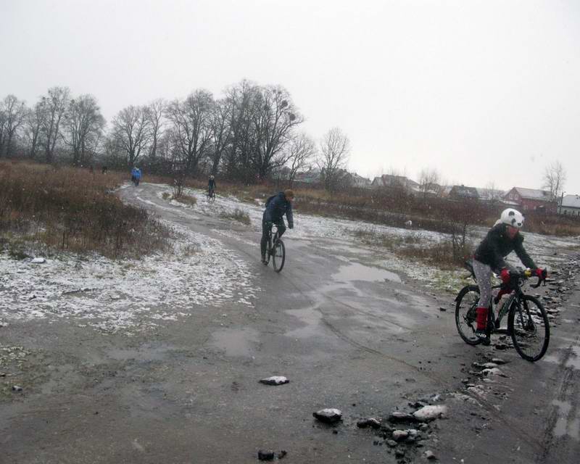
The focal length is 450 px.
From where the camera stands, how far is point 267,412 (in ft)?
13.1

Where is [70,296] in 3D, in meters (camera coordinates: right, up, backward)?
(-3.33, -0.99, -6.89)

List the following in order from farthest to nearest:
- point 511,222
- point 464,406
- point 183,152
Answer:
point 183,152 → point 511,222 → point 464,406

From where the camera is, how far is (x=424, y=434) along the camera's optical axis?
3.77m

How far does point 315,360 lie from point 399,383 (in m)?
1.05

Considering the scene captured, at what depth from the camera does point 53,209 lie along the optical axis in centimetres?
1266

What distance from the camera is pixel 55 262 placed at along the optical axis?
8500mm

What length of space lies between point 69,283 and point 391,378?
213 inches

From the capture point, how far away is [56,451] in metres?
3.18

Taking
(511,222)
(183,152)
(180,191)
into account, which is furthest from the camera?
(183,152)

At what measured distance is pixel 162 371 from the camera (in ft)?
15.6

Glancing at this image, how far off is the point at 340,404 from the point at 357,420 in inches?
12.5

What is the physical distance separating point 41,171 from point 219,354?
86.2 ft

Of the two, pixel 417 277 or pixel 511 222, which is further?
pixel 417 277

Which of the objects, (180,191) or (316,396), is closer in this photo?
(316,396)

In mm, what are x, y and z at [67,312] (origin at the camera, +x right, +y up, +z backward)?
(-3053, -1097, -6211)

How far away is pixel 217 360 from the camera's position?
17.1 ft

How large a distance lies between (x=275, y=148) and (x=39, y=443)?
217ft

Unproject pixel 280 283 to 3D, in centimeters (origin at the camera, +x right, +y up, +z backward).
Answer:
(-21, -111, -989)

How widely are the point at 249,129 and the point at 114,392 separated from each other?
218ft

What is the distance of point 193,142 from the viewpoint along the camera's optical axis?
249 feet

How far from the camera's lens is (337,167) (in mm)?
76438
